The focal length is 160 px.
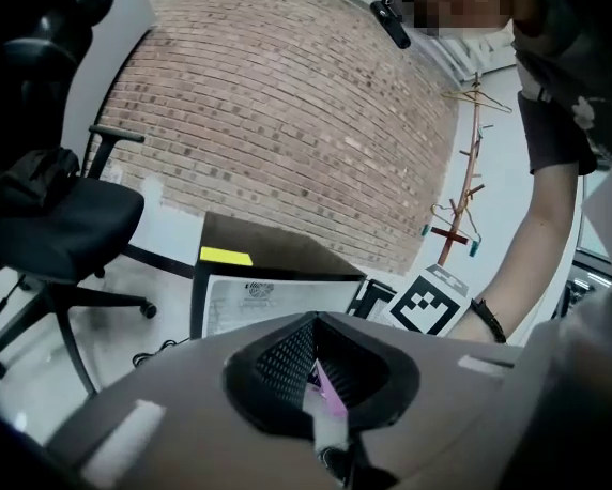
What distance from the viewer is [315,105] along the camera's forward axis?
740 mm

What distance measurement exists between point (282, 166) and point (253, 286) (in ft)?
2.119

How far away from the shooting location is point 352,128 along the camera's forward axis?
830mm

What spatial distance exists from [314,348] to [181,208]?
0.986 m

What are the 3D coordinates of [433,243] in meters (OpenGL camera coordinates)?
(1.113, 0.003, -1.181)

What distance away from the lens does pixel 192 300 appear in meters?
0.225

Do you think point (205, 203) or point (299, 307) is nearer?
point (299, 307)

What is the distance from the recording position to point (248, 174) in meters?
0.796

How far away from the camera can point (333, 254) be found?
53.8 centimetres

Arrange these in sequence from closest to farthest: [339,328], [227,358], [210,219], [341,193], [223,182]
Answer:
[227,358], [339,328], [210,219], [223,182], [341,193]

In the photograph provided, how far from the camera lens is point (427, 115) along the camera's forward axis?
0.892m

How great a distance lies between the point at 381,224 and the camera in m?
1.093

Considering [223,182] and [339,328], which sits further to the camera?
[223,182]

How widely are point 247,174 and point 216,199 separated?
0.212 metres

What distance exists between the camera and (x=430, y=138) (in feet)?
3.169

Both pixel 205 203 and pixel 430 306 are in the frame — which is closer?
pixel 430 306

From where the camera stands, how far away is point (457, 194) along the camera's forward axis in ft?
3.350

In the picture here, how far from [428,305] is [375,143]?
1.100 m

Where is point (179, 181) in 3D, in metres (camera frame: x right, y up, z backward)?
(-0.681, 0.330, -0.711)

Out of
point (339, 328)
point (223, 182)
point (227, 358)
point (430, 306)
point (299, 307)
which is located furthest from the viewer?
point (223, 182)

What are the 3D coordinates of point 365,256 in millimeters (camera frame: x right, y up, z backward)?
(436, -86, -1145)

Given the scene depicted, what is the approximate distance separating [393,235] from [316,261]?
1.001m

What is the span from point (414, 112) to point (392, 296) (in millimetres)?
1390
